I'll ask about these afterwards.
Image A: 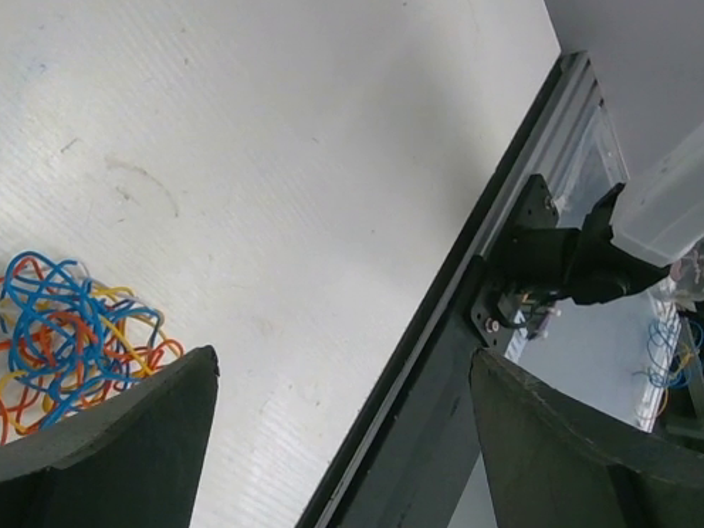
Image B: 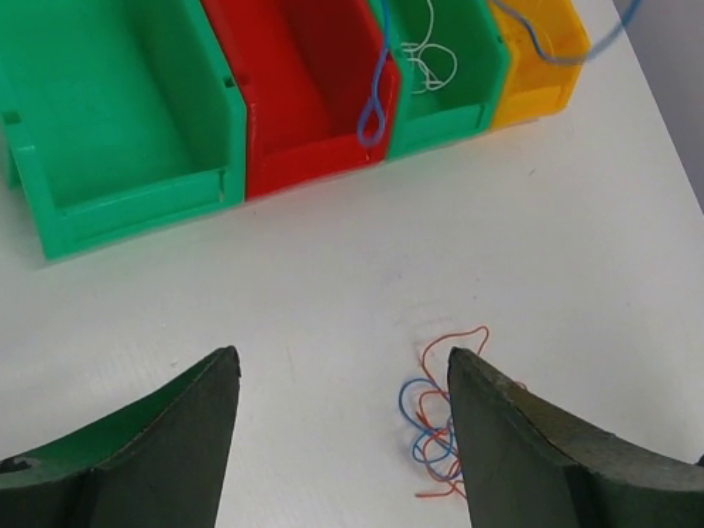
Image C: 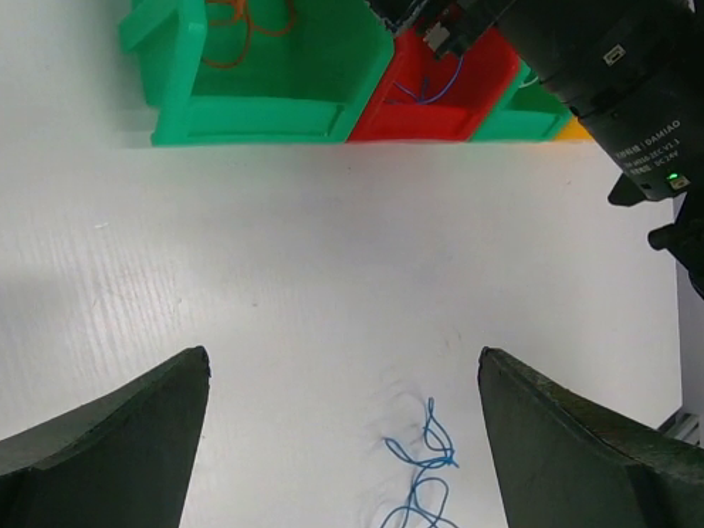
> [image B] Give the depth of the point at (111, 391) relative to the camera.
31.4 cm
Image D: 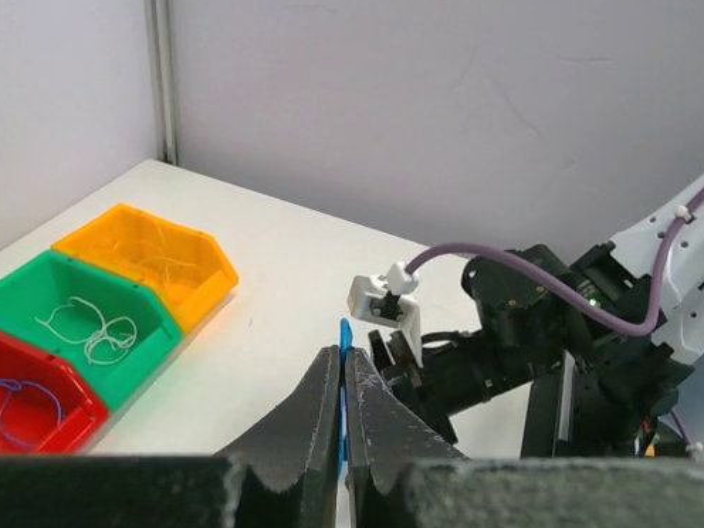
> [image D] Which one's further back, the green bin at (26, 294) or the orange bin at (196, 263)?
the orange bin
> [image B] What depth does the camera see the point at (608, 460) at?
7.3 cm
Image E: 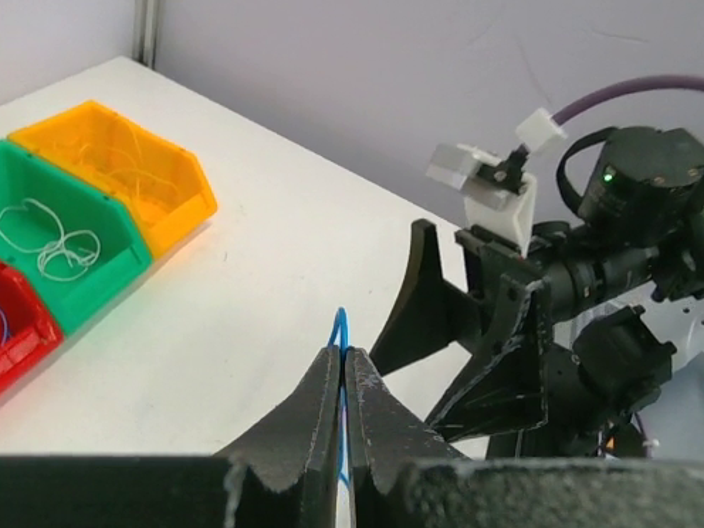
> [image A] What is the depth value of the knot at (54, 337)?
22.6 cm
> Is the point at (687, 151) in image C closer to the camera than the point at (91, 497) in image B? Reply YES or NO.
NO
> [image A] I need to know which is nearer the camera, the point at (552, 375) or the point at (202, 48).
the point at (202, 48)
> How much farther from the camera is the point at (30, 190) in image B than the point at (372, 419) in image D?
17.0 cm
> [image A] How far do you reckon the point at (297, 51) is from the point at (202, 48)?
7.2 cm
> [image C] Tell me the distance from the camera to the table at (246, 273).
33.2 cm
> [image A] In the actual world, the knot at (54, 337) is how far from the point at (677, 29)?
69.8 cm
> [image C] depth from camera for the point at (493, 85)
39.4 cm
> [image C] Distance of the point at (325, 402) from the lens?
37.0 cm
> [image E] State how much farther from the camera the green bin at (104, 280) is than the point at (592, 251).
16.3 cm
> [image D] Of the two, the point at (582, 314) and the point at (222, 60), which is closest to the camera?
the point at (582, 314)
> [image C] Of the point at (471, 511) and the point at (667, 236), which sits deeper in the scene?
the point at (471, 511)
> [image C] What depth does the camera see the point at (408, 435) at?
42.3 cm
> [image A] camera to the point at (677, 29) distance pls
63.4 cm
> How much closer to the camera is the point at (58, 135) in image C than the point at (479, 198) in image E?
6.8 cm
